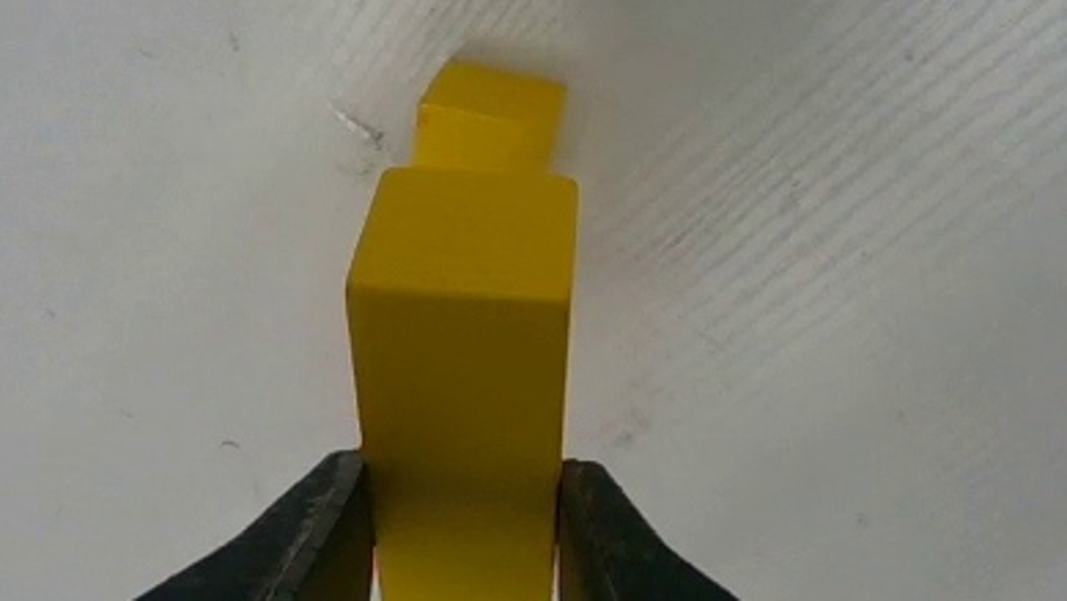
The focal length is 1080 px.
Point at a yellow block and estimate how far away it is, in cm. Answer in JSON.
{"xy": [459, 281], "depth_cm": 12.3}
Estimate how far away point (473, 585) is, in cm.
15.5
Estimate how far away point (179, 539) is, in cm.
29.7
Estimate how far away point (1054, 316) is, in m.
0.222
